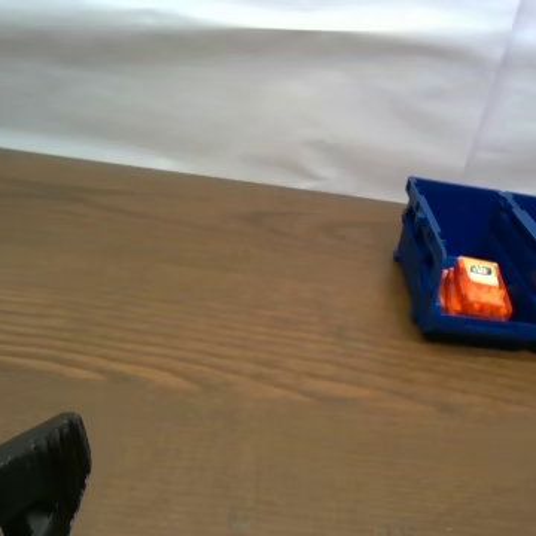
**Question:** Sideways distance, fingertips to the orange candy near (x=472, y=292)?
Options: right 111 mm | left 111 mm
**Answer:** right 111 mm

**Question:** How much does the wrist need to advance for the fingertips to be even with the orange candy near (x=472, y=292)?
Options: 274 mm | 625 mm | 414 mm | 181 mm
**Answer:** 274 mm

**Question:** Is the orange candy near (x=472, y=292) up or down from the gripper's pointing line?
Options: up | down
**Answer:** down

